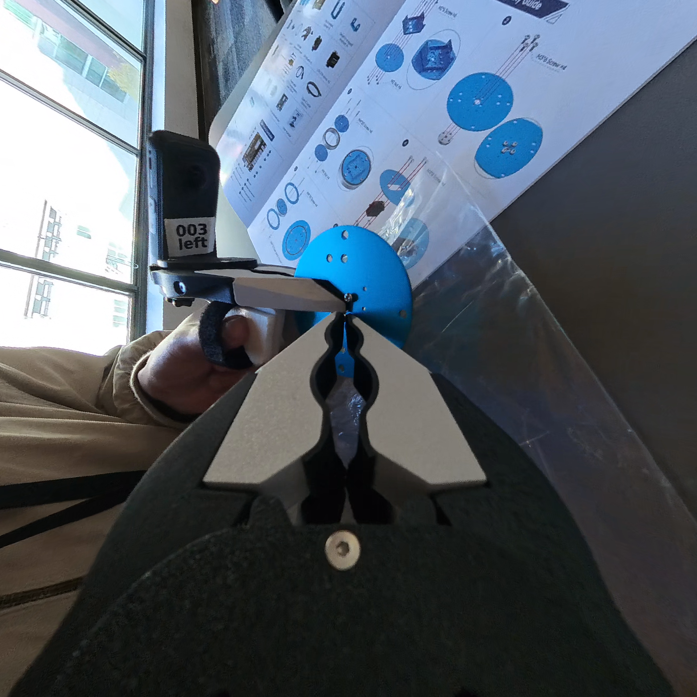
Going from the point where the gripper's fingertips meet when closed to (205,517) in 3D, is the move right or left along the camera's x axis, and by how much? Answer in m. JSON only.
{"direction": "left", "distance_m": 0.028}

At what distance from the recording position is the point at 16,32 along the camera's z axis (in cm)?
189.3

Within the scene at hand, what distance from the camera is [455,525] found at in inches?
2.22

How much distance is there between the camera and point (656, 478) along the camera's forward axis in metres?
0.118

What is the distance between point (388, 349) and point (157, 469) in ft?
0.251

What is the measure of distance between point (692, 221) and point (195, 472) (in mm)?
205

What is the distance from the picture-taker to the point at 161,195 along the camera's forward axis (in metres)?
0.202

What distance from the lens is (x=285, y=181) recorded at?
0.304m

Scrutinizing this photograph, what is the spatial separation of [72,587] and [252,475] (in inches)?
9.45

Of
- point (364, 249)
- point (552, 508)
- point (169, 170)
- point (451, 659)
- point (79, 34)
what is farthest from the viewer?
point (79, 34)

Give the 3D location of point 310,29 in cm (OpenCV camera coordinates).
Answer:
(-3.7, -31.8, 29.1)

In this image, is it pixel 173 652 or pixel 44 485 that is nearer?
pixel 173 652

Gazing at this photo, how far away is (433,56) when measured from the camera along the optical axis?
8.41 inches

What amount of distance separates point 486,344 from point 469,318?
1.8 centimetres

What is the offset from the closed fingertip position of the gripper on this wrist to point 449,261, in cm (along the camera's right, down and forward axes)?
(6.5, -4.0, 3.4)

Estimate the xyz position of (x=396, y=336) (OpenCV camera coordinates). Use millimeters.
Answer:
(23, -6, 141)

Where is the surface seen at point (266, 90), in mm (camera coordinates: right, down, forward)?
(-94, -294, 334)

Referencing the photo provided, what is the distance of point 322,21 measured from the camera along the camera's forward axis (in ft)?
0.918

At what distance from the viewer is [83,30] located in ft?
7.626

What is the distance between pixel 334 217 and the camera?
0.839 ft

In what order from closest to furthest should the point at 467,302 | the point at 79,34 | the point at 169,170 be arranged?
the point at 467,302, the point at 169,170, the point at 79,34

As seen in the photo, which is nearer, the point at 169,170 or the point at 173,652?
the point at 173,652

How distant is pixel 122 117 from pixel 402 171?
3.239 meters

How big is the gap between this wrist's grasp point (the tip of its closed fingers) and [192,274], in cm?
9.8

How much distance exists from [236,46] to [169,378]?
3.372 meters

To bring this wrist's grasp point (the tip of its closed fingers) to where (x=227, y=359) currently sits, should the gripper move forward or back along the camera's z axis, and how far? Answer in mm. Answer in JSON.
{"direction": "forward", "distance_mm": 30}

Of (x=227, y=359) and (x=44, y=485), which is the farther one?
(x=44, y=485)
